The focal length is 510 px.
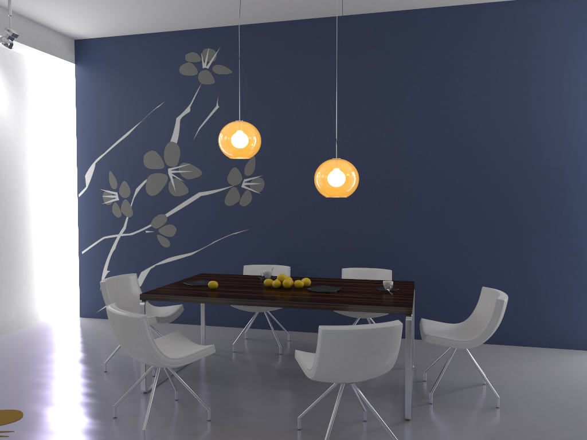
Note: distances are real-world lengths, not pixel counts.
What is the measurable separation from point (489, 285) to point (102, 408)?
12.5ft

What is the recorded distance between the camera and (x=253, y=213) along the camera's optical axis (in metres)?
5.86

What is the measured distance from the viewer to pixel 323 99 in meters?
5.60

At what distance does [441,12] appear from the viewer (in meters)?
5.26

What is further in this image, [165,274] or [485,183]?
[165,274]

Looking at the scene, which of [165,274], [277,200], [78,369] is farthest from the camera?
[165,274]

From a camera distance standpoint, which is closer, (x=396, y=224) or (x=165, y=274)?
(x=396, y=224)

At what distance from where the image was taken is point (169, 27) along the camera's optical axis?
19.4 ft

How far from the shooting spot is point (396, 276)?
18.0ft

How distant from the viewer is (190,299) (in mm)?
3815

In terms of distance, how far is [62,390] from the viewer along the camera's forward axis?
4.03 m

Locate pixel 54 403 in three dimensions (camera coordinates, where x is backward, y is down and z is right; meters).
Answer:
(-3.78, 1.36, -1.77)

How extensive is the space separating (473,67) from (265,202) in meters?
2.63

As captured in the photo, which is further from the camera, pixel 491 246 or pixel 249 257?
pixel 249 257

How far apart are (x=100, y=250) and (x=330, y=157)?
3.13 meters

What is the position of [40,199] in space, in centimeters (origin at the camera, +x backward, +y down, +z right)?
(-623, -25, -309)

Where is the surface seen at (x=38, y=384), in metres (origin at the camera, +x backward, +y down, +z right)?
(-4.15, 1.35, -2.09)

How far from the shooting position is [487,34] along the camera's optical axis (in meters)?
5.16

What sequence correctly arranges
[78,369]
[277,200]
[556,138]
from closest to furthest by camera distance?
1. [78,369]
2. [556,138]
3. [277,200]

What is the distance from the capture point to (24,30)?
18.2ft

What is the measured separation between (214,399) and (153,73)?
4.00m

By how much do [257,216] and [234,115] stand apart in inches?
47.2

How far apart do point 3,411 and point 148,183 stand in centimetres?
314
